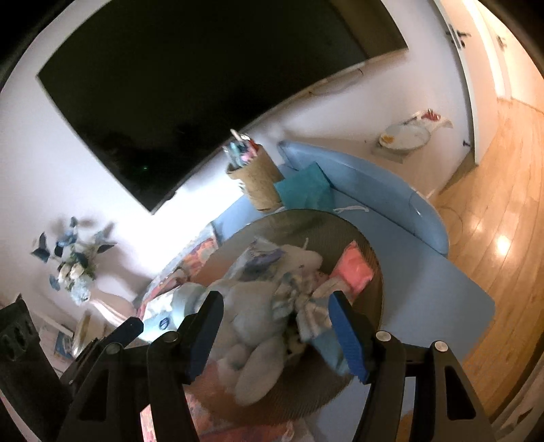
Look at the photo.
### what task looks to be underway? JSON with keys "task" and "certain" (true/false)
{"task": "picking soft items out of a round container or putting them into it", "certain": false}

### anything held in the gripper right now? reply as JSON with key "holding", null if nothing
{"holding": null}

### Distance from the round woven basket at (373,263) to point (366,205)?
Around 173mm

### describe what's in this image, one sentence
A tilted indoor view with black gripper fingers near a round brown container full of soft, cloth-like items on a blue-grey surface, with a tan holder of pens and a large black screen behind it.

